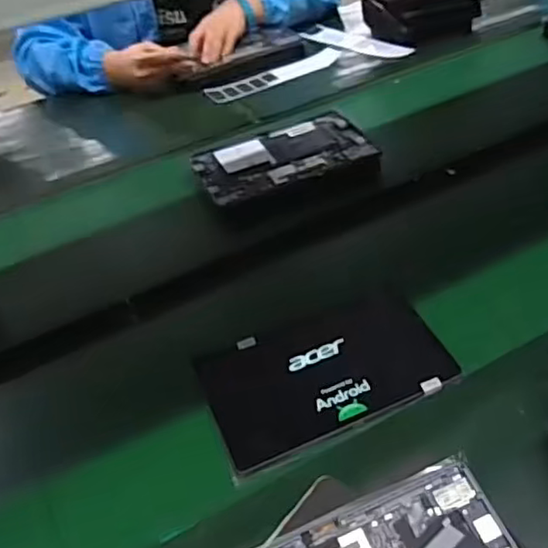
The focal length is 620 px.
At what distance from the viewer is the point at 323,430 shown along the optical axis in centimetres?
60.7

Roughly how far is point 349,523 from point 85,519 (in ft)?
0.937

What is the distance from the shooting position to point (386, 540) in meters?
0.399

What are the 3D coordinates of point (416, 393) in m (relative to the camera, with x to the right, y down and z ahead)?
(0.147, 0.124, 0.618)

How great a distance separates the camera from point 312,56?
131.5cm

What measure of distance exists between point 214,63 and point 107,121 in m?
0.233

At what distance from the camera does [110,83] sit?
51.49 inches

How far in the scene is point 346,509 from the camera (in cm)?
41.8

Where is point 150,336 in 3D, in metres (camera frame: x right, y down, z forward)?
(-0.137, 0.077, 0.743)

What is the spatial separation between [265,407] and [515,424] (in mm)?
258

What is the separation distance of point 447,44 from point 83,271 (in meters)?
0.855

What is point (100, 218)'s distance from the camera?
94.4 cm

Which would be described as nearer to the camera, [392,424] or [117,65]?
[392,424]

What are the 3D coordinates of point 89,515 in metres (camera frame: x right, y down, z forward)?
(-0.170, 0.227, 0.583)

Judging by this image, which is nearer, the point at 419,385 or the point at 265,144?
the point at 419,385

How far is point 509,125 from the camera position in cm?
139.7

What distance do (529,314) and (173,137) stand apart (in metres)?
0.856

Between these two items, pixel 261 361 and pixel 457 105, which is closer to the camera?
pixel 261 361

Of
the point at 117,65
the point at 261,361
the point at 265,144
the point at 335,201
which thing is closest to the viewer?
the point at 261,361

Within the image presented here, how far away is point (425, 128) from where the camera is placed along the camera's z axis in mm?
1428

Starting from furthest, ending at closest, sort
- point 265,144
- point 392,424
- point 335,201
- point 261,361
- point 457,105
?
point 457,105, point 265,144, point 335,201, point 261,361, point 392,424

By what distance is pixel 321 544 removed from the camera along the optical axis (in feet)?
1.328
